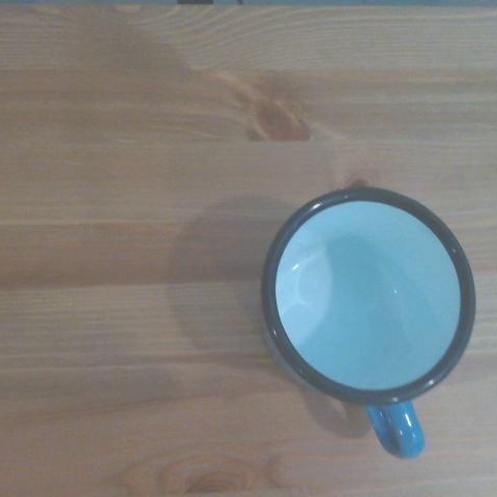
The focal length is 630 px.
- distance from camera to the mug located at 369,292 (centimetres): 32.7
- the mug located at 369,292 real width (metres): 0.097
